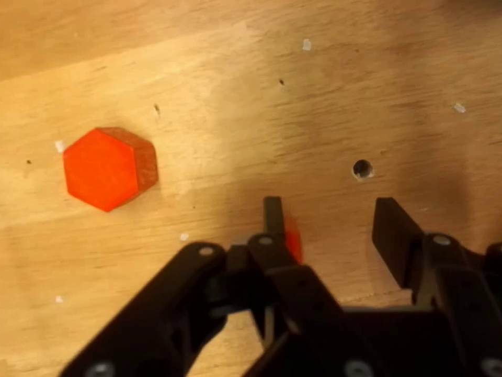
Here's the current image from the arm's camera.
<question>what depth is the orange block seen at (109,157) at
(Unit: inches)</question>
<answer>around 6.9 in</answer>
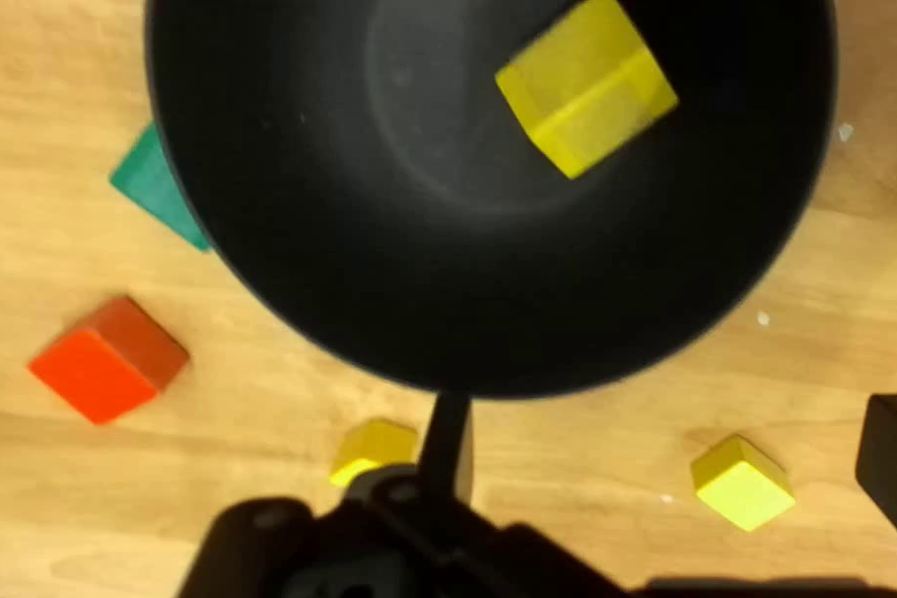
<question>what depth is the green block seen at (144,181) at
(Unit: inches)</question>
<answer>around 9.1 in</answer>
